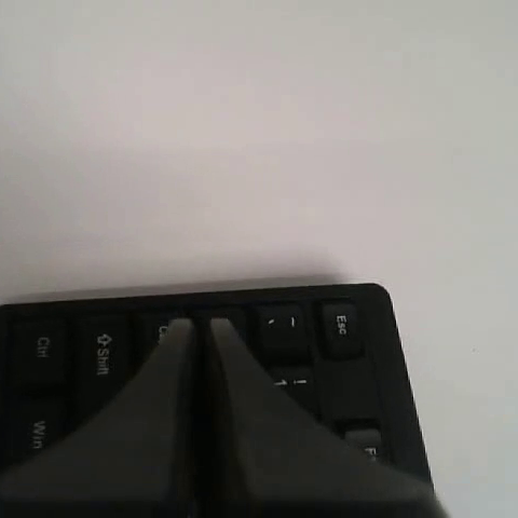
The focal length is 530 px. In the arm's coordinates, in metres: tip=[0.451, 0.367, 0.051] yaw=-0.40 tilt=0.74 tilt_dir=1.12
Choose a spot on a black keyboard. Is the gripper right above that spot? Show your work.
Black keyboard: pixel (46, 364)
Going straight down, the gripper lands at: (184, 407)
Gap right in the picture ≈ -0.044 m
Gap up in the picture ≈ 0.011 m
Picture right, in the arm's axes = (cos(yaw), sin(yaw)) = (cos(-0.40), sin(-0.40)) = (0.921, -0.389)
Picture up, in the arm's axes = (-sin(yaw), cos(yaw)) = (0.389, 0.921)
Move = gap right × picture right + gap up × picture up = -0.044 × (0.921, -0.389) + 0.011 × (0.389, 0.921) = (-0.036, 0.027) m
New position = tip + move = (0.451, 0.367) + (-0.036, 0.027) = (0.415, 0.394) m
Distance to move = √((-0.036)² + 0.027²) = 0.045 m
Lined up (within 0.02 m)? 0.045 ≥ 0.02, so no
